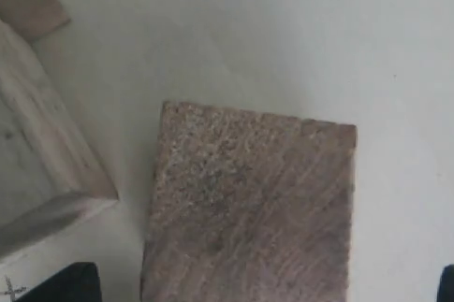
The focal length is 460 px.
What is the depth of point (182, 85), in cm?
16.0
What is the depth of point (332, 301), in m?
0.112
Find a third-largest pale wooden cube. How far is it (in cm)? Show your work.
Location: (252, 209)
Edges: (151, 203), (350, 218)
Size in the image = √((350 − 151)² + (218 − 203)²) = 200 px
Actual size ≈ 4.9 cm
Depth = focal length × actual size / size in the image = 460 × 4.9 / 200 = 11.3 cm
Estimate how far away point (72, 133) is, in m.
0.139
